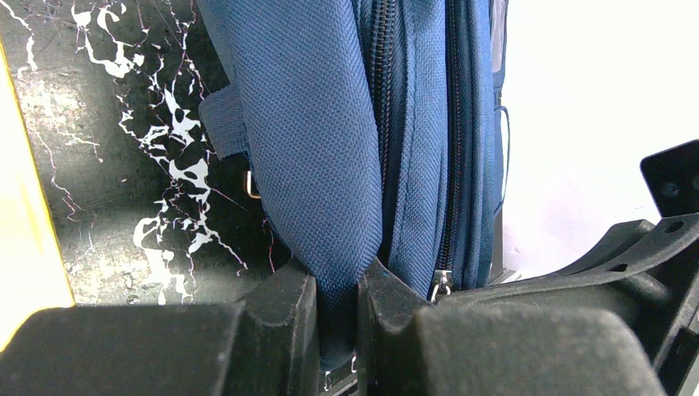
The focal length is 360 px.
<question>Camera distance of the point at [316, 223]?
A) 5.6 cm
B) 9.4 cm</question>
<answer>B</answer>
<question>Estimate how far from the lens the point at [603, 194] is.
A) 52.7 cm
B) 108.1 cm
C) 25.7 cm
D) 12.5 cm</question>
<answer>A</answer>
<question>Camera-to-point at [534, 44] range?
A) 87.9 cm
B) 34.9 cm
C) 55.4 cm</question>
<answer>C</answer>
